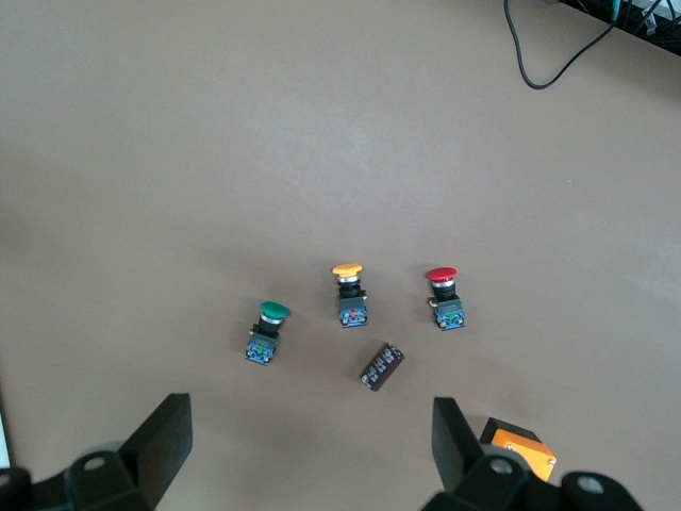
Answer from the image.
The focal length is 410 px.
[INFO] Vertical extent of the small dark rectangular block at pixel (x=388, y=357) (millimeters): 28
